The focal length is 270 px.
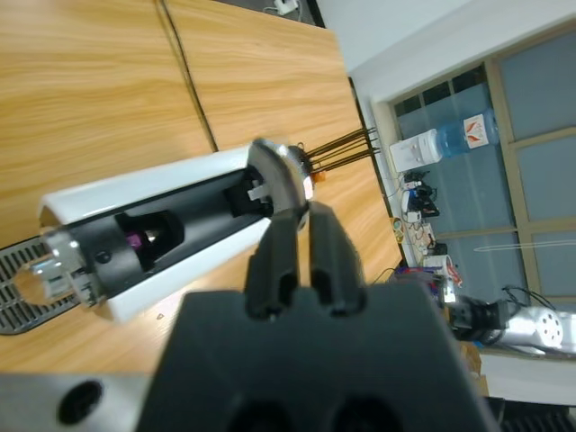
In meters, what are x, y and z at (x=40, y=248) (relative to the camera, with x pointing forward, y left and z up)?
(0.278, 0.268, -0.016)

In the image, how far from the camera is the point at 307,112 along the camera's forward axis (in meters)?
0.694

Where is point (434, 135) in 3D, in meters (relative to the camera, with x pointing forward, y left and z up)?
(1.917, -1.006, 0.704)

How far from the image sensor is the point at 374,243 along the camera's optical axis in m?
0.886

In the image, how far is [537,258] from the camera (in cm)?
211.2

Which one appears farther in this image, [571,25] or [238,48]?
[571,25]

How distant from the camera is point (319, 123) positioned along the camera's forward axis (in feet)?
2.390

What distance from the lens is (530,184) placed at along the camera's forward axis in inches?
76.57

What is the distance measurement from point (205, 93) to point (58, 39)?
0.208 meters

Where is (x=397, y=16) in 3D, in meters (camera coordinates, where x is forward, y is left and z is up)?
(1.714, -0.670, 1.408)

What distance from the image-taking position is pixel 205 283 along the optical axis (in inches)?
17.32

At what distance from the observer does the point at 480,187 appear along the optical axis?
2137 millimetres

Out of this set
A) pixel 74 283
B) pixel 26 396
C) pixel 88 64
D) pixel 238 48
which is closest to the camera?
pixel 74 283

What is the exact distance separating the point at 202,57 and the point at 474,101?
216.4 centimetres

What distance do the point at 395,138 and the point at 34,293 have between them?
7.968 feet

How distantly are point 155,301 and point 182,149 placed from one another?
0.316 metres

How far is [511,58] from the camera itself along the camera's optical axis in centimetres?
171.9

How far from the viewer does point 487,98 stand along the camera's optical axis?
6.163 ft

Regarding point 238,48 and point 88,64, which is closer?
point 88,64

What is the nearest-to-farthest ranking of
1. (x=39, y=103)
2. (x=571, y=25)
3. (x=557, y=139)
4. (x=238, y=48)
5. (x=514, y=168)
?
(x=39, y=103)
(x=238, y=48)
(x=571, y=25)
(x=557, y=139)
(x=514, y=168)

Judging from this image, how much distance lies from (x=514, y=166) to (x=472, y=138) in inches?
17.55

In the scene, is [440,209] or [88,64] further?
[440,209]

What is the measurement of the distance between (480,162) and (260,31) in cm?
211.7
